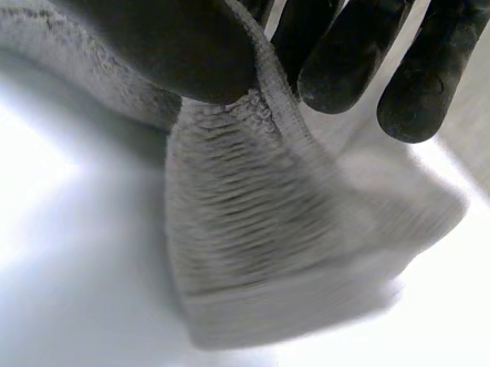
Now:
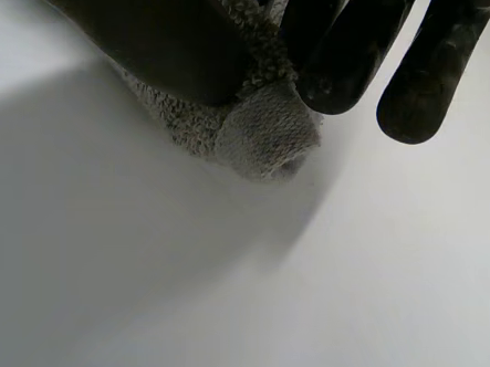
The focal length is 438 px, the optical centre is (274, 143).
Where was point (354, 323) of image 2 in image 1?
out of view
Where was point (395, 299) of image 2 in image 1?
out of view
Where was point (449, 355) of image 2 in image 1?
out of view
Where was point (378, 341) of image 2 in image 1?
out of view
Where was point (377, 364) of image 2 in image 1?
out of view
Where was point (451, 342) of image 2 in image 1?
out of view
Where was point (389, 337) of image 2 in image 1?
out of view
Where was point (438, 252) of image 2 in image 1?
out of view
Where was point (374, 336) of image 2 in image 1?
out of view
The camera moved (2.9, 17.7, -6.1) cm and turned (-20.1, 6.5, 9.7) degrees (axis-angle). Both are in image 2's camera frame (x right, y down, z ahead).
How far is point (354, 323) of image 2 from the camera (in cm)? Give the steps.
In image 1: out of view, so can't triangulate
Estimated depth ~ 18.6 cm
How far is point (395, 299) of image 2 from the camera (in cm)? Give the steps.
In image 1: out of view, so can't triangulate
Estimated depth ~ 20.8 cm
